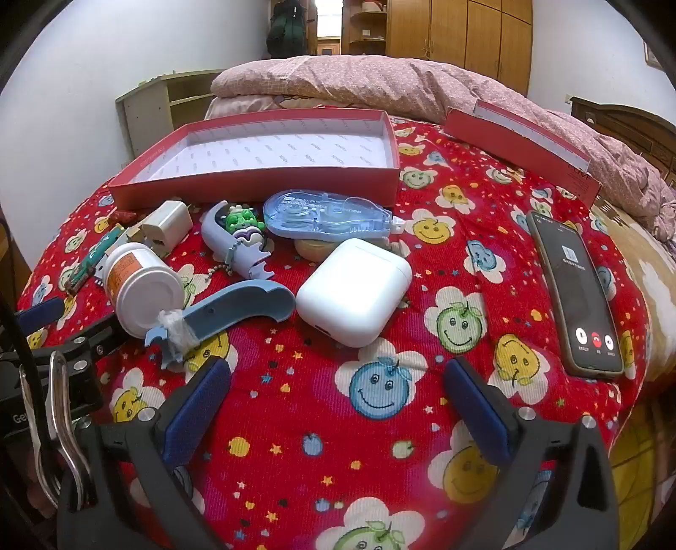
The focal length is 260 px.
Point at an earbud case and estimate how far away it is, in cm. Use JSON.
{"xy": [355, 287], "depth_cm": 11.5}
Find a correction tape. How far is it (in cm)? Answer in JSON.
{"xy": [327, 215], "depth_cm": 14.6}
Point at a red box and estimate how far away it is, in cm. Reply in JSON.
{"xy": [253, 180], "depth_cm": 16.7}
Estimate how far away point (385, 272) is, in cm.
12.1
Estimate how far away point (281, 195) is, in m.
0.156
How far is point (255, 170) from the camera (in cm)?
16.0
